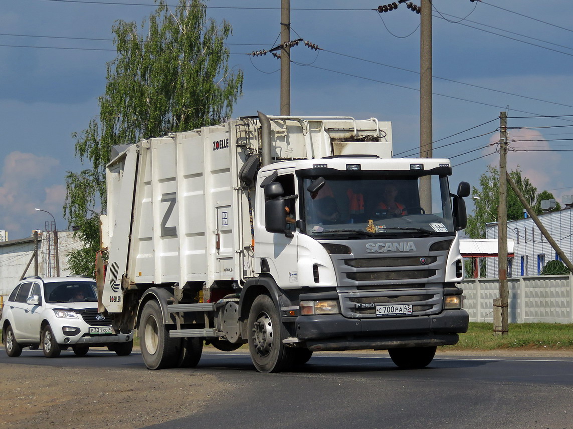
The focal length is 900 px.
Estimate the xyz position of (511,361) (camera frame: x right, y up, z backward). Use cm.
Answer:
(360, -235, -1441)

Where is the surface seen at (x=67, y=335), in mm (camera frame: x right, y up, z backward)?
(-4787, -2646, -19719)

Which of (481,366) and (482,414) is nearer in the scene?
(482,414)

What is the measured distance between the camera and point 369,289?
11141 mm

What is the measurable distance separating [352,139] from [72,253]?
136ft

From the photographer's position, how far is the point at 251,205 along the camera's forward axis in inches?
498

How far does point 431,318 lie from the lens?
11.4 m

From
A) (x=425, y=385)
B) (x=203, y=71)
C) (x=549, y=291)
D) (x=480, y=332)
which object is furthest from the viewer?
(x=203, y=71)

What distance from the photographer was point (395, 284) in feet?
36.8

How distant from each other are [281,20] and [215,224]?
14831 mm

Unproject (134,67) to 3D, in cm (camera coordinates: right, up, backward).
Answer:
(-702, 681, -4162)

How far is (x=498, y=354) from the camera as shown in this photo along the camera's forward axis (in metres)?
18.0

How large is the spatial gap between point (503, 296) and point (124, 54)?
76.9 ft

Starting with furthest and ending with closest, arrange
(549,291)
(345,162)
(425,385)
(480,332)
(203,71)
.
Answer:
(203,71) → (549,291) → (480,332) → (345,162) → (425,385)

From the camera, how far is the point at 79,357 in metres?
20.3

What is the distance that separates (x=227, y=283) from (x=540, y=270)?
51.2 meters

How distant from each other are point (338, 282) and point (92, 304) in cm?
1080

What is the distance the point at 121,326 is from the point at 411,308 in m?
6.28

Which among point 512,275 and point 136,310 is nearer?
point 136,310

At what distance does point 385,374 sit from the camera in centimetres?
1166

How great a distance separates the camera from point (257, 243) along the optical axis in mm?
12320

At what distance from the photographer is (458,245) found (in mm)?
11711

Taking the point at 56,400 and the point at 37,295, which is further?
the point at 37,295
